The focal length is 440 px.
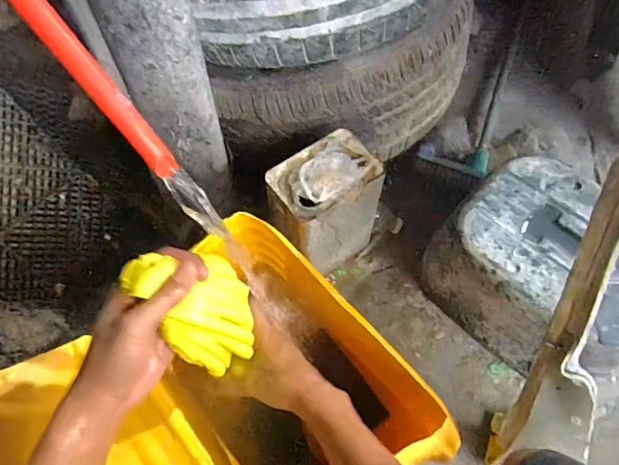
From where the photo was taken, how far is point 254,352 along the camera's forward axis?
0.484 m

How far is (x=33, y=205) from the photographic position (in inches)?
33.20

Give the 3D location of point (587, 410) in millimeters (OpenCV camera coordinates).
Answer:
(286, 183, 448)

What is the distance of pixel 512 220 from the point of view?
64.0 cm

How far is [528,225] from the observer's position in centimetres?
63.7

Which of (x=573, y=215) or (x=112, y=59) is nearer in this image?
(x=112, y=59)

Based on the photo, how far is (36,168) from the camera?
2.788 ft

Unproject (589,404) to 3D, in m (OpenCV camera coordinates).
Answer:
(0.284, 0.174, 0.442)

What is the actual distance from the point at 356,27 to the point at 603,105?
0.574 meters

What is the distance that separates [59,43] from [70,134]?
0.643 metres

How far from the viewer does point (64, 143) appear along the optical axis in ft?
2.875

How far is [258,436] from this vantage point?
596 mm

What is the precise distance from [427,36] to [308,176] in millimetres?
305

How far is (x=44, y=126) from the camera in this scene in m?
0.858

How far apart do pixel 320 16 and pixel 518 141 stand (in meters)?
0.572

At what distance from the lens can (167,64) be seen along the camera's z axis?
0.537m

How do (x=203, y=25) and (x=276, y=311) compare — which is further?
(x=203, y=25)

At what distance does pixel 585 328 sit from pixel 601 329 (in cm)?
17.4

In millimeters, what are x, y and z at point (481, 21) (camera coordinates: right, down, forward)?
(416, -509, 1052)

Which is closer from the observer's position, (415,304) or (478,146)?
(415,304)

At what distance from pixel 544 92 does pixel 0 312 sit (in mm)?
1187

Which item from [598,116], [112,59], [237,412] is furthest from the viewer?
[598,116]

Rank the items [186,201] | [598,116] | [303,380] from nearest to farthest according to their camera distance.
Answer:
[186,201] < [303,380] < [598,116]
